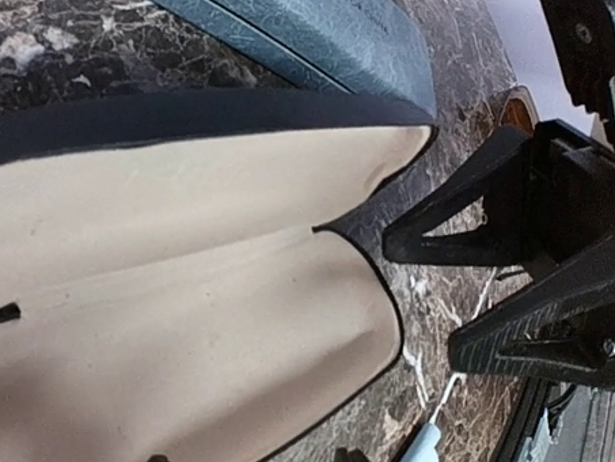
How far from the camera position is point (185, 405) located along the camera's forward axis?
0.386ft

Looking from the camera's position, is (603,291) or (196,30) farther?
(196,30)

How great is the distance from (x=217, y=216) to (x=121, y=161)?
0.045 metres

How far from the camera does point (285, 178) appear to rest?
0.123m

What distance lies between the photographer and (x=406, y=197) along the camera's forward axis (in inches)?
10.37

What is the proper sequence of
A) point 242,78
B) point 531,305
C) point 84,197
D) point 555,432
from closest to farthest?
point 84,197 → point 531,305 → point 242,78 → point 555,432

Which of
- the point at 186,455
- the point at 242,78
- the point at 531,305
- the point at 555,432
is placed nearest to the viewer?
the point at 186,455

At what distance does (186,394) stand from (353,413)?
102mm

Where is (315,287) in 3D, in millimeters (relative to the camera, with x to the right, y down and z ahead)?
(3, 20, 167)

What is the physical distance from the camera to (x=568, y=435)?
1.724 ft

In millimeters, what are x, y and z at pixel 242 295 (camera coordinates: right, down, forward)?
(-20, 20, 145)

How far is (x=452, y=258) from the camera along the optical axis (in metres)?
0.199

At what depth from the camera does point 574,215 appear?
172 millimetres

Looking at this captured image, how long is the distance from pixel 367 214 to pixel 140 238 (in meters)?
0.141

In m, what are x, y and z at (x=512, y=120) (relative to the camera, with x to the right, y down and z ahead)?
(0.207, -0.108, 0.430)

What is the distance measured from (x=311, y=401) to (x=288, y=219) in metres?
0.059

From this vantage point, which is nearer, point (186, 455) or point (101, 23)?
point (186, 455)

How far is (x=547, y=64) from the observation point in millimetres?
581

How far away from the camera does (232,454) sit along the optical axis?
115 mm

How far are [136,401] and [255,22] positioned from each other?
0.443ft

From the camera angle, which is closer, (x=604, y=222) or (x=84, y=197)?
(x=84, y=197)

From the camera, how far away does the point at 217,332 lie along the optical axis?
13.5 cm

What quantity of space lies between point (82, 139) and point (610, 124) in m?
0.157
